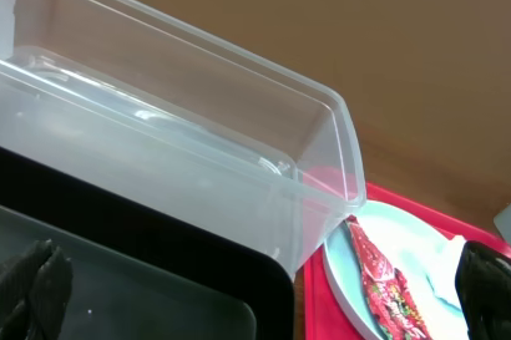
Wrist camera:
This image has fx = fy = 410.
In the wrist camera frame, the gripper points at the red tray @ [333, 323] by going down.
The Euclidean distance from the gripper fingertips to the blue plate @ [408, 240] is 37cm.
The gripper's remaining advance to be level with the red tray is 14cm.
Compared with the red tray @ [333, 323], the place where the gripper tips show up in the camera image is higher.
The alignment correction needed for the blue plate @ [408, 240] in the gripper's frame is 15cm right and 22cm down.
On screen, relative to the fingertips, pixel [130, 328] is lower.
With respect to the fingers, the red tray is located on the right.
